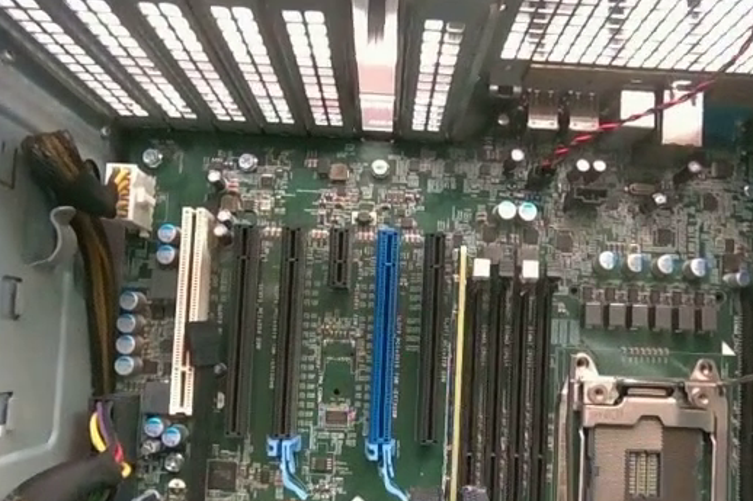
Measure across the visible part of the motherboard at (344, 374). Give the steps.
Real size ≈ 27.3 cm
Endpoints: (119, 376), (739, 372)
Size in pixels = √((739 - 119)² + (376 - 372)²) = 620 px
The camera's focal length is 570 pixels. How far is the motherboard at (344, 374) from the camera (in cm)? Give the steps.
Depth = focal length × real size / size in pixels = 570 × 27.3 / 620 = 25.1 cm
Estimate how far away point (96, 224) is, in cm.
22.2
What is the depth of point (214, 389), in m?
0.248
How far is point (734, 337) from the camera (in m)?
0.257
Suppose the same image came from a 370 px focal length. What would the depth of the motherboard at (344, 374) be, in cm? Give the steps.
Depth = focal length × real size / size in pixels = 370 × 27.3 / 620 = 16.3 cm
